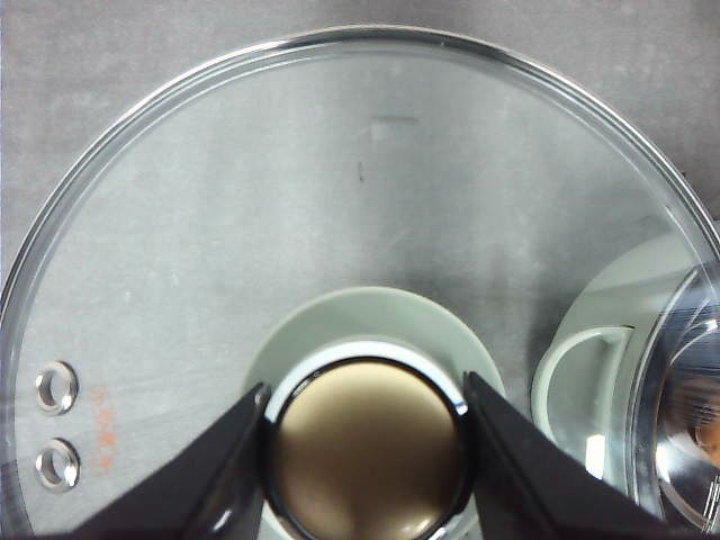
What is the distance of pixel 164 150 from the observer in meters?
0.40

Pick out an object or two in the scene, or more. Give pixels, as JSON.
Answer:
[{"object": "glass lid", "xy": [339, 204]}]

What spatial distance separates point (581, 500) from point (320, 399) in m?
0.05

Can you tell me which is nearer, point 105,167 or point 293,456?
point 293,456

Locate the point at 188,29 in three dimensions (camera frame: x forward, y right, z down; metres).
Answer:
(0.407, -0.147, -0.190)

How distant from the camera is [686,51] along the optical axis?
0.38m

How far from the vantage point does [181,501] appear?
0.08 metres

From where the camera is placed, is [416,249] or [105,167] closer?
[105,167]

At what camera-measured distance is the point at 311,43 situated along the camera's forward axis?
17.1 centimetres

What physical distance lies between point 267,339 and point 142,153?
324mm

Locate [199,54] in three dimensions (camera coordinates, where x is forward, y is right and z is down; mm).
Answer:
(404, -137, -169)

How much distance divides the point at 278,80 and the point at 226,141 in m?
0.06

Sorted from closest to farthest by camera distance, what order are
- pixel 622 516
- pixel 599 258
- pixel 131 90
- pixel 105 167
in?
pixel 622 516, pixel 105 167, pixel 599 258, pixel 131 90

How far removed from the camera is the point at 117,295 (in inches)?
15.00

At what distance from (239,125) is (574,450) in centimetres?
31.9

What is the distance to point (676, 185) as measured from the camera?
0.17m

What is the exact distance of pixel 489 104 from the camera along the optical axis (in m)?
0.39

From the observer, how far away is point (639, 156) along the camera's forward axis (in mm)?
174
